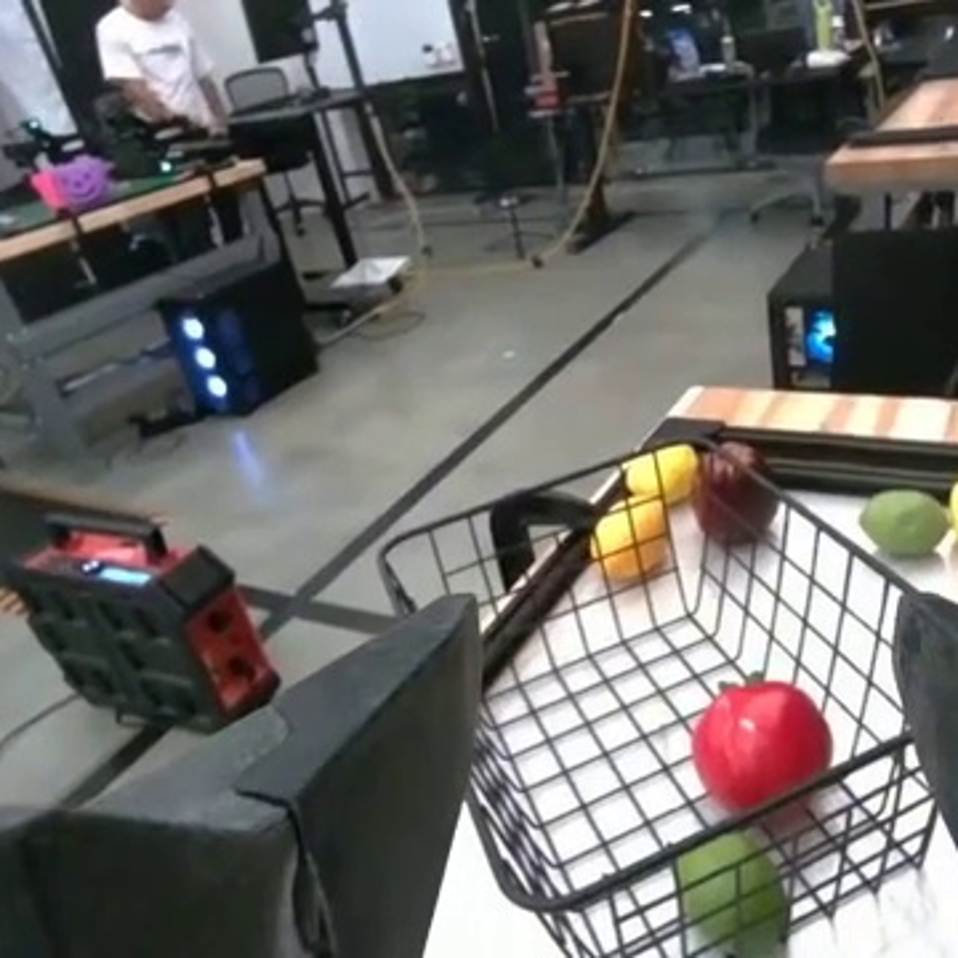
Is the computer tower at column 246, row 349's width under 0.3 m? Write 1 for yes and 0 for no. 0
